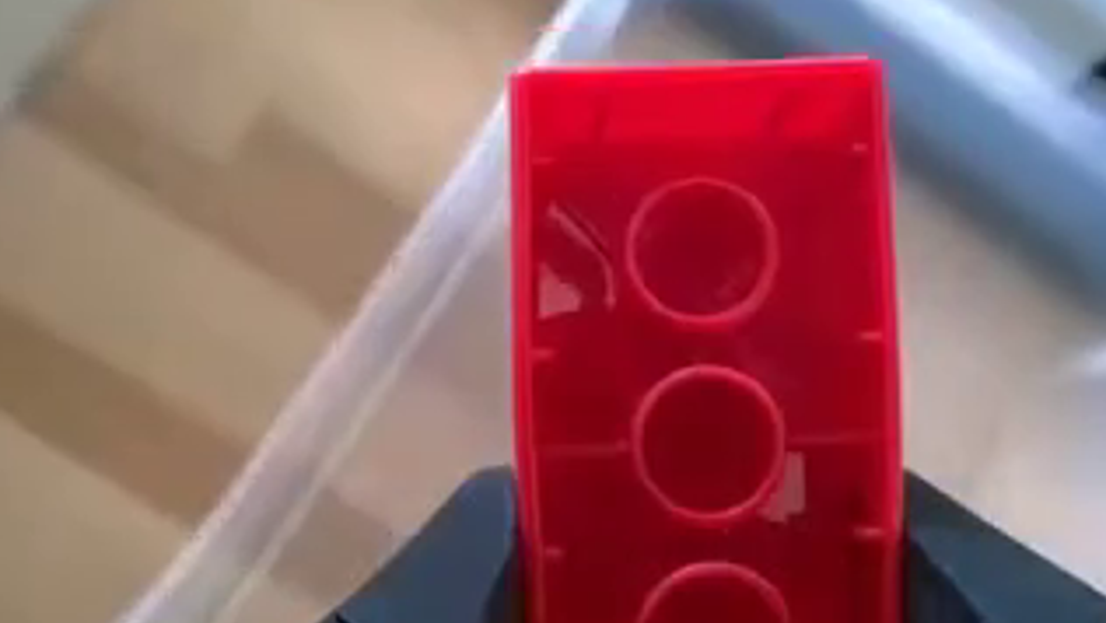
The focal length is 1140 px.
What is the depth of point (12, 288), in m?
0.192
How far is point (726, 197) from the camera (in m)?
0.095
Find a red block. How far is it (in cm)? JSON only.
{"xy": [705, 453], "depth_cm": 9.3}
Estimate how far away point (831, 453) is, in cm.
9.2
